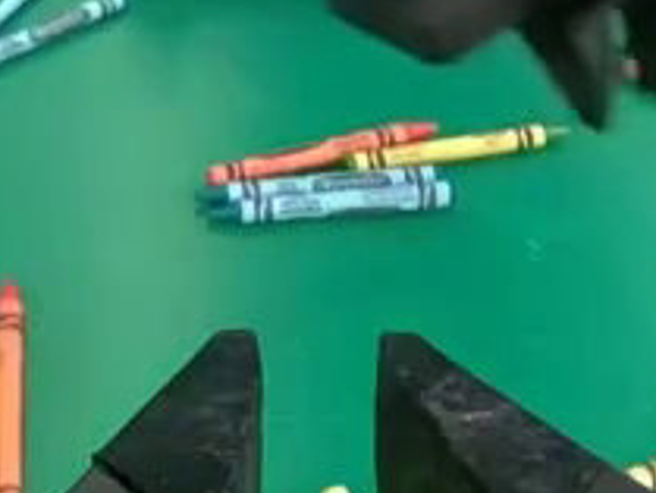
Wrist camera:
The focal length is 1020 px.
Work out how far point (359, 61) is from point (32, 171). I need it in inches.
Around 5.6 inches.
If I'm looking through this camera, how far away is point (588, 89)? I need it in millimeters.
Around 333 millimeters.
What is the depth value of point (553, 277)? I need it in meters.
Around 0.367 meters.
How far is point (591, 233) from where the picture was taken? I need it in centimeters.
Around 38.2 centimeters.
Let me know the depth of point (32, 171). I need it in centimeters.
Around 37.3 centimeters.
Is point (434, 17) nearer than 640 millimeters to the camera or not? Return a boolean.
True
